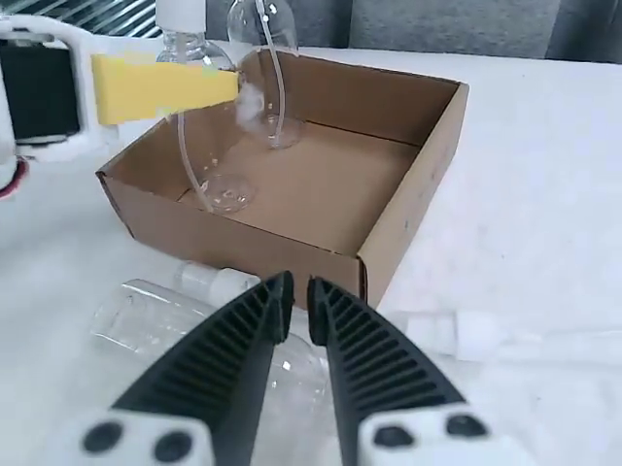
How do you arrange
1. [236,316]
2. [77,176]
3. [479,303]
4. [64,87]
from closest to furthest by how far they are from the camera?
[236,316]
[64,87]
[479,303]
[77,176]

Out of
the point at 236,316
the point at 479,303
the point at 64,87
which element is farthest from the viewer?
the point at 479,303

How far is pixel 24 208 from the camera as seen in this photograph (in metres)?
0.309

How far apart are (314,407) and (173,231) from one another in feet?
0.388

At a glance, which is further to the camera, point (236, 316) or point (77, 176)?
point (77, 176)

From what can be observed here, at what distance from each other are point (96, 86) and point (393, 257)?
15.1 centimetres

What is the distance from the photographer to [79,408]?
0.646 feet

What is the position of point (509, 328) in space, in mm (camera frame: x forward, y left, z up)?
(214, -92, -46)

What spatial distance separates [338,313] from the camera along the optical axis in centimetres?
12.4

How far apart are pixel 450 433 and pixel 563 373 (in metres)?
0.153

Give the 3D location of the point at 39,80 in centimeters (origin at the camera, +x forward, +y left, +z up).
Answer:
(14.9, 9.5, 5.2)

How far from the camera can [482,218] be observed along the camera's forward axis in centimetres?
27.0

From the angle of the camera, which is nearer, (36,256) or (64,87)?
(64,87)

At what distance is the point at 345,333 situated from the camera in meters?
0.112

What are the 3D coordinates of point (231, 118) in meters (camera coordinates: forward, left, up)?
(0.328, 0.066, 0.086)

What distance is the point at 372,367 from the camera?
0.319 feet

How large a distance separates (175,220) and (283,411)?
10.9cm

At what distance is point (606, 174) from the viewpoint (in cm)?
29.3

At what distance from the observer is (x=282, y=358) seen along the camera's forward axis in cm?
20.3

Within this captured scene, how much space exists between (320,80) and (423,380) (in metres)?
0.273

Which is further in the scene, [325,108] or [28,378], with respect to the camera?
[325,108]

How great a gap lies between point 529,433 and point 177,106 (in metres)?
0.203

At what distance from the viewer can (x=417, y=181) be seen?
0.716ft
